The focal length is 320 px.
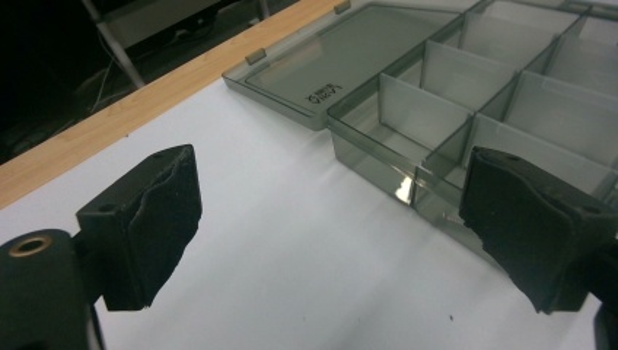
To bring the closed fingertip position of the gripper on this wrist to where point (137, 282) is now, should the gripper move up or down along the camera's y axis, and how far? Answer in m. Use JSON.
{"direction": "down", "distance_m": 0.028}

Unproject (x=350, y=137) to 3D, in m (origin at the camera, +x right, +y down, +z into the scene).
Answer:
(0.023, -0.021, 0.177)

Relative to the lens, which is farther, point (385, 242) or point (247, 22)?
point (247, 22)

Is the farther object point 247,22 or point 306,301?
point 247,22

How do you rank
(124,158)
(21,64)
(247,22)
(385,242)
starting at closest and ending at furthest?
(385,242) → (124,158) → (21,64) → (247,22)

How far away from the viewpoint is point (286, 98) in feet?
0.854

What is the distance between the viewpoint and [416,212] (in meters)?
0.182

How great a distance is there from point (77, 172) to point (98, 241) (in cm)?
23.1

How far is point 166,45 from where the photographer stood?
1.876m

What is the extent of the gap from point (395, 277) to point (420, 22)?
10.29 inches

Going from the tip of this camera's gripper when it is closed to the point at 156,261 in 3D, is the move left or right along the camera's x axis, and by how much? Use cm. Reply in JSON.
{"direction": "left", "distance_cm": 4.1}

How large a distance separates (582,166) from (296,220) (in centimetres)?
14.2

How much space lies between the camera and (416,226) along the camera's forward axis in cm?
17.6

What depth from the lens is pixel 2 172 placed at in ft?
0.975

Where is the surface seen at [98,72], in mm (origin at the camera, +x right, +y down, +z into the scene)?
(-1115, -545, 1662)

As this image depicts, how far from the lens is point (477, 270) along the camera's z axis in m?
0.156

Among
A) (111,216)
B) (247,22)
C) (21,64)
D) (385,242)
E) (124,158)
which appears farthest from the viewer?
(247,22)

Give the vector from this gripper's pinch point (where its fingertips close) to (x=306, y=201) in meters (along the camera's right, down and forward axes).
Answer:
(-0.006, 0.021, 0.090)

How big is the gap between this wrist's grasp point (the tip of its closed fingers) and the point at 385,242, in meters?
0.086

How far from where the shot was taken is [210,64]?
369 mm

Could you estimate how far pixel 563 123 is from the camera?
18.2 centimetres

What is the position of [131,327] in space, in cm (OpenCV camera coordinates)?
(-9.2, 7.9, 16.3)

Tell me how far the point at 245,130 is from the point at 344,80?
0.092 m

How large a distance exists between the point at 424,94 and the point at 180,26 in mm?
2087

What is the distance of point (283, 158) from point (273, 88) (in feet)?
0.262

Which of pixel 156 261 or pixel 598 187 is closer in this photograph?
pixel 156 261

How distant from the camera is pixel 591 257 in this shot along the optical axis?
0.066m
